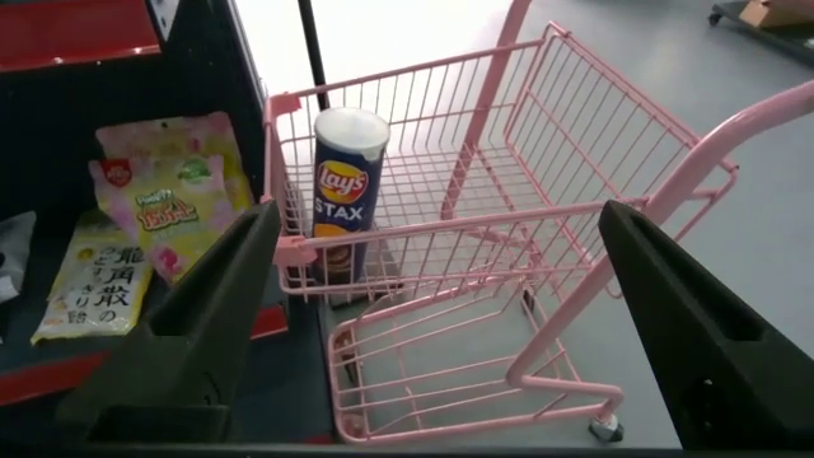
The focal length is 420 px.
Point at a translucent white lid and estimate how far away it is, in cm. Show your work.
Position in the image: (351, 129)
Endpoints: (316, 118), (386, 142)
Span in pixels = √((386 − 316)² + (142 − 118)²) = 74 px
Physical span ≈ 6.9 cm
Depth = focal length × physical span / span in pixels = 420 × 6.9 / 74 = 39.2 cm
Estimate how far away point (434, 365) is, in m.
1.063
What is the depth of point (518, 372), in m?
0.643
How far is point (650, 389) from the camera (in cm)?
104.7
